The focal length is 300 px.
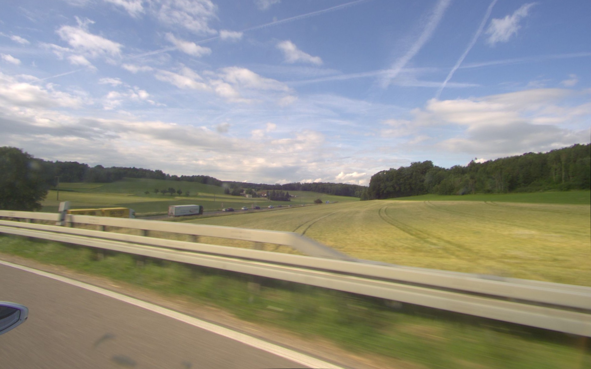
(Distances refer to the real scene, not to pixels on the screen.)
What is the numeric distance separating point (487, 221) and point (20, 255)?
178 feet

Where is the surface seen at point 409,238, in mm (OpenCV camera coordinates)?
(12091, 4967, 32248)

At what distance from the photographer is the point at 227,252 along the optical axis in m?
27.3

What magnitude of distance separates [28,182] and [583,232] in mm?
68217

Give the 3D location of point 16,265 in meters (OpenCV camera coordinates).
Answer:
(-5.47, 1.43, 5.91)

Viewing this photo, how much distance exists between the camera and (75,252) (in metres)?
6.52

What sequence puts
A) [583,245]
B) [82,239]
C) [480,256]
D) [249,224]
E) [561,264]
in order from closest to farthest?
1. [82,239]
2. [561,264]
3. [480,256]
4. [583,245]
5. [249,224]

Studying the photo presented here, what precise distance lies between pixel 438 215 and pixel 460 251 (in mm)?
42657

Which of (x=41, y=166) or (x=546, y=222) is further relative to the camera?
(x=41, y=166)

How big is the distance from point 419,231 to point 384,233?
4.94 m

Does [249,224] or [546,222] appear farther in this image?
[249,224]

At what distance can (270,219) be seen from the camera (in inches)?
2993

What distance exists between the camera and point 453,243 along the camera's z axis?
2821cm

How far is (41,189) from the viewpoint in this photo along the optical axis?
43.7m

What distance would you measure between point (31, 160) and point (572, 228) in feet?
229

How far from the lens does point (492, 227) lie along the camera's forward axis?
3944 centimetres

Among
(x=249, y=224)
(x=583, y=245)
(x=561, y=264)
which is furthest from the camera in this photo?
(x=249, y=224)

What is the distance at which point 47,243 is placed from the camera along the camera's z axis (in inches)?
294

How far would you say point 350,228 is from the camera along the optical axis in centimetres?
4448

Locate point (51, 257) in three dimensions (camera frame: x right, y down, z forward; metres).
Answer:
(-5.03, 1.34, 6.21)

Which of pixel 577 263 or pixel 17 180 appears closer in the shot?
pixel 577 263

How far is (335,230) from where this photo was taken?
43648 millimetres

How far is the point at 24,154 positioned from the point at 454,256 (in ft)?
177
